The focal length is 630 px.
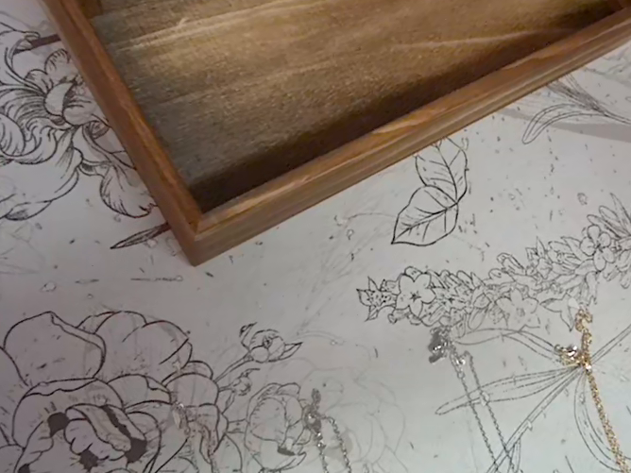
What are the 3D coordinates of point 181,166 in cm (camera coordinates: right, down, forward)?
(-5.4, -2.8, 29.4)

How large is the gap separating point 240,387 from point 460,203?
0.133 meters

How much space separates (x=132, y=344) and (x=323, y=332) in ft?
0.244

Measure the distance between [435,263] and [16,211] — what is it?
0.174 m

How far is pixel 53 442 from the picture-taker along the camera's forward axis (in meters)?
0.253

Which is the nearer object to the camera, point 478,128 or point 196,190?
point 196,190

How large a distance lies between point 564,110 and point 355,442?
0.686 feet

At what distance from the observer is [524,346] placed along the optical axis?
29.2 centimetres

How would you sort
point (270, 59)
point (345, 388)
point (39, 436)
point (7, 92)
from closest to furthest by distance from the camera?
point (39, 436) → point (345, 388) → point (7, 92) → point (270, 59)

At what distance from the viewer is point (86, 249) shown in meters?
0.279

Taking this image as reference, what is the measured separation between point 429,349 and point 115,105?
0.158 meters

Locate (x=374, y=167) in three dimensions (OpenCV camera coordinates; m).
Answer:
(0.029, -0.030, 0.298)

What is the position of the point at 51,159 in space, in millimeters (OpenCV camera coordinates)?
(-103, -29, 290)

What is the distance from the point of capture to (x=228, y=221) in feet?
0.827

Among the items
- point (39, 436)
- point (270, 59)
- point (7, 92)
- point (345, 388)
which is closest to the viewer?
point (39, 436)

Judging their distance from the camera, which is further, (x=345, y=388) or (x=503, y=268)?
(x=503, y=268)

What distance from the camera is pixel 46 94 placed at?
0.299 meters

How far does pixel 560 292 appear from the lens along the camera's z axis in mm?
305

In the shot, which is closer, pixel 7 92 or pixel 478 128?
pixel 7 92

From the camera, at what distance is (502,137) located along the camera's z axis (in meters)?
0.331

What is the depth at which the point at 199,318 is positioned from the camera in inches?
10.85

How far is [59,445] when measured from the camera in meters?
0.253

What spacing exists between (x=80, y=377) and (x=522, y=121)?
0.788 ft
